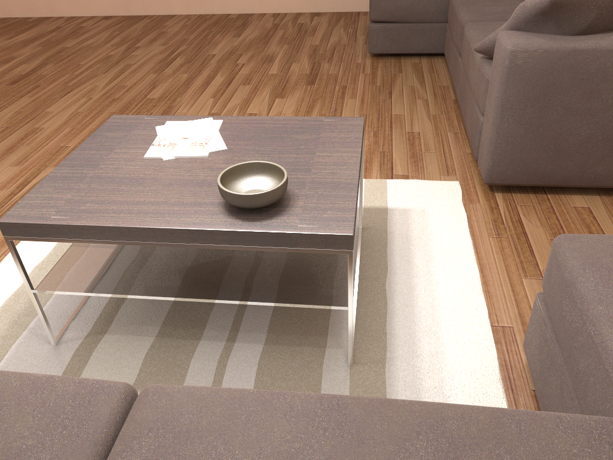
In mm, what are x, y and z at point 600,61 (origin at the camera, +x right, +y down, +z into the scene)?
(1263, -723, 2278)

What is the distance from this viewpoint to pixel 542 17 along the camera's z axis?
7.63 feet

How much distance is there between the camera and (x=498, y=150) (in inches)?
101

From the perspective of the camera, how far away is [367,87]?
4101 millimetres

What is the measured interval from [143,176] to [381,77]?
2.88m

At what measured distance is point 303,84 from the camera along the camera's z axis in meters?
4.21

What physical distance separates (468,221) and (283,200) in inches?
47.1

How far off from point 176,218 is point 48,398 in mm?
665

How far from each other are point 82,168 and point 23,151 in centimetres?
179

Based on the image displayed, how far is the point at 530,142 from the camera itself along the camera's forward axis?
2.52 meters

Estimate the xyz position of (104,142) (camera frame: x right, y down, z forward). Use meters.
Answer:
(-0.80, -0.35, 2.11)

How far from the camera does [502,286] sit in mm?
2142

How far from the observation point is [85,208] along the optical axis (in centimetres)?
170

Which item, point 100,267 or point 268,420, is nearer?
point 268,420

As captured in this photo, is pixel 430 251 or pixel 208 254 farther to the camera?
pixel 430 251

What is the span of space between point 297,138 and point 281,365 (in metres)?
0.86

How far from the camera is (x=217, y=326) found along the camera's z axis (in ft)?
6.62

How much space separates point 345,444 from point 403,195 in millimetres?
1915

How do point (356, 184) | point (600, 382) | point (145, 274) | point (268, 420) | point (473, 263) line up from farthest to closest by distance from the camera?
point (473, 263)
point (145, 274)
point (356, 184)
point (600, 382)
point (268, 420)

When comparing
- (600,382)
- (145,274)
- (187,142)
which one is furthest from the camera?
(187,142)

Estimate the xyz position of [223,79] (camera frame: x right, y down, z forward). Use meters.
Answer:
(-0.69, -1.24, 4.39)

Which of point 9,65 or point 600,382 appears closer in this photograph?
point 600,382

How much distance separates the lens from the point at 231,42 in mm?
5337
